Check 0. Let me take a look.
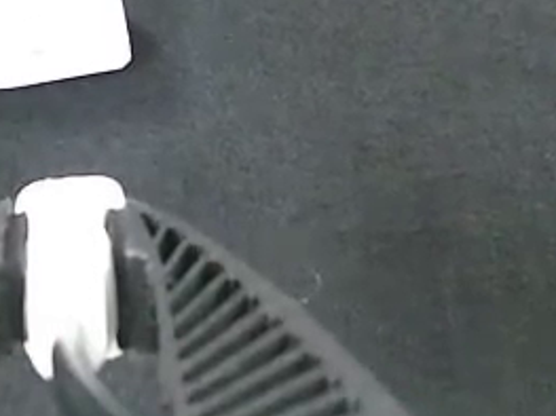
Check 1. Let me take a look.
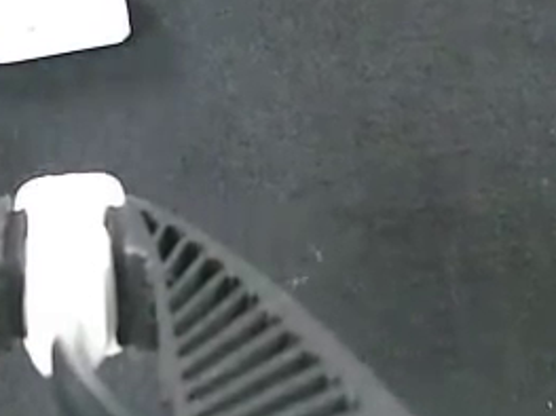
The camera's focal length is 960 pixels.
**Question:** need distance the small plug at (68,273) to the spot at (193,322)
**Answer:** 2.2 centimetres

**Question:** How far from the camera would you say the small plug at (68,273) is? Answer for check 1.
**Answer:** 12.0 centimetres

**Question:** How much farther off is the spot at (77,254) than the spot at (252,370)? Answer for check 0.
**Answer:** 2.2 centimetres

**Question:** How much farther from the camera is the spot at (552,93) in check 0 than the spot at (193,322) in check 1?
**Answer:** 14.9 centimetres

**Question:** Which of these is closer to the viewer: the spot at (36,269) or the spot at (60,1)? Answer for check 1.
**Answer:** the spot at (36,269)

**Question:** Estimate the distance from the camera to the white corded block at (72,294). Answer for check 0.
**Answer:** 11.9 centimetres

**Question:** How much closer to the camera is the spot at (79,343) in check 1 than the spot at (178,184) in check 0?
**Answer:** 12.3 centimetres

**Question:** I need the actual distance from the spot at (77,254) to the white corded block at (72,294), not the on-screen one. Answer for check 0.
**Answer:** 0.6 centimetres

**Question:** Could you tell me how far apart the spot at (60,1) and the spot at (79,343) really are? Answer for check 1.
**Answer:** 12.7 centimetres

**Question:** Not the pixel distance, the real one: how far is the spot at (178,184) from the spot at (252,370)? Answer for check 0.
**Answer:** 14.3 centimetres

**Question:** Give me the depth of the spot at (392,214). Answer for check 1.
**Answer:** 23.6 centimetres

